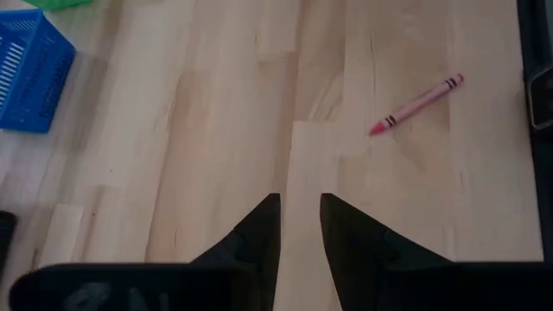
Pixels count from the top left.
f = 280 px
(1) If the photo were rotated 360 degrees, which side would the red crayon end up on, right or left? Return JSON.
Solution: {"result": "right"}
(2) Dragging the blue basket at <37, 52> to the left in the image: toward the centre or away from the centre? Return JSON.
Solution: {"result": "away from the centre"}
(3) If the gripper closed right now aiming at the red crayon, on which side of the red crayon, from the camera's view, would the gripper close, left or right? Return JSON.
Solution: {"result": "left"}
